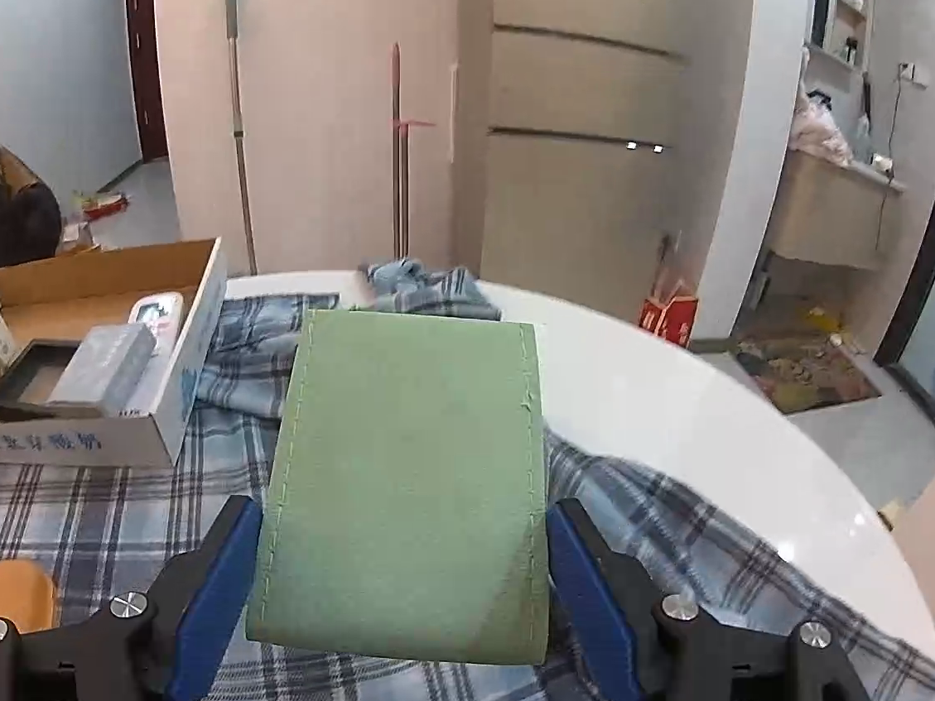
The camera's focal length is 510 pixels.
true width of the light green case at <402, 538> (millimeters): 68
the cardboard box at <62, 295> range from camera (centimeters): 36.0
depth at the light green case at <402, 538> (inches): 4.5
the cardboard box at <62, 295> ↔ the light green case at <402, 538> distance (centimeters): 39.0
